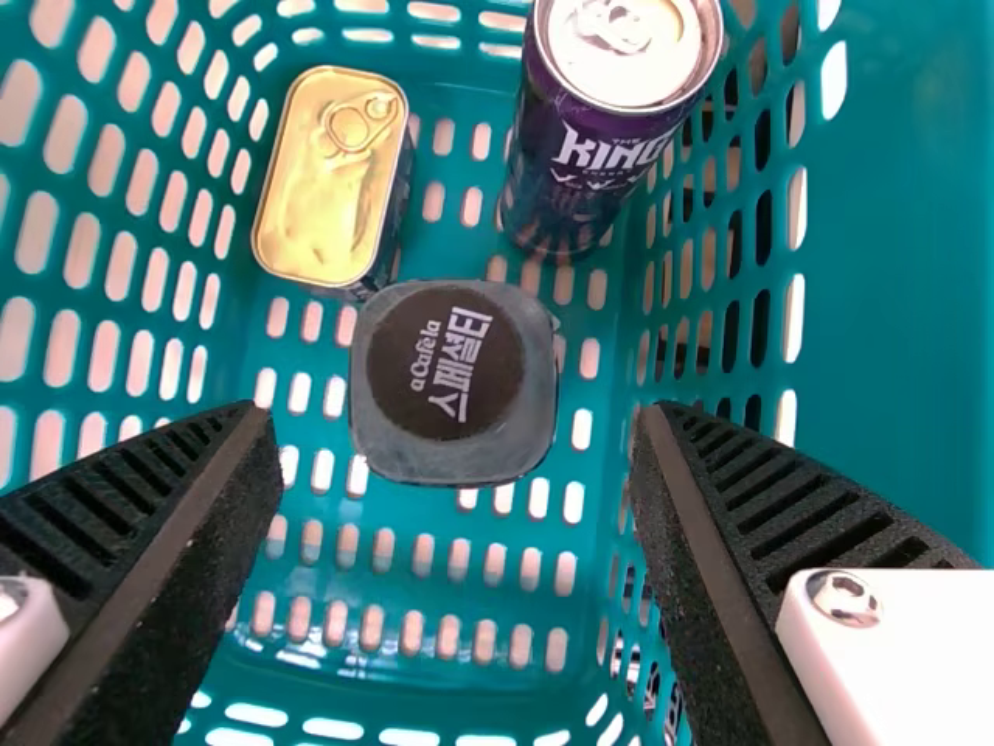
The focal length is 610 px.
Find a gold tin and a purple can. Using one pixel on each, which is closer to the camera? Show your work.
Gold tin: at (328, 179), depth ≈ 26.7 cm
Purple can: at (598, 140), depth ≈ 18.2 cm
Depths: 18.2 < 26.7
Closer: purple can
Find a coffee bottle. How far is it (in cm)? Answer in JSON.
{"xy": [452, 383], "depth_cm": 15.1}
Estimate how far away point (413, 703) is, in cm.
28.5
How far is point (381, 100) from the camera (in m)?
0.272
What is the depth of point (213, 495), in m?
0.091
